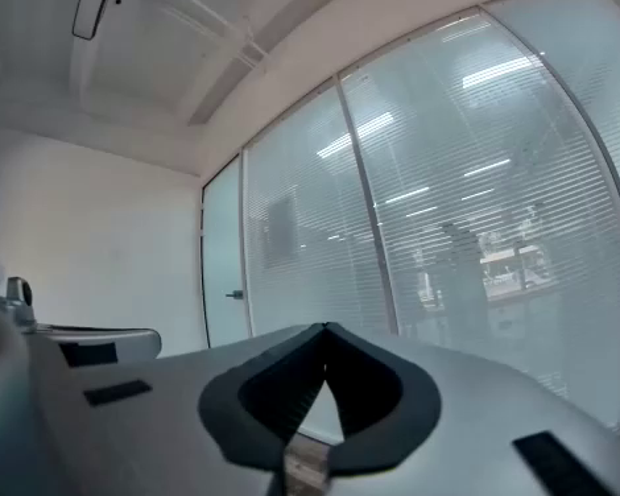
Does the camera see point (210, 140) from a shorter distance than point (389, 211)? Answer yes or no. No
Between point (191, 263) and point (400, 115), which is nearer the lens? Point (400, 115) is closer to the camera.
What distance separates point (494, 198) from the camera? Roughly 24.6 inches from the viewpoint.
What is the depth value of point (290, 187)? Its depth is about 54.1 inches.
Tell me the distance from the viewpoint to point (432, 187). I'd estimate 31.2 inches.
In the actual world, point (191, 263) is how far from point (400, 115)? Around 103.4 inches, point to point.
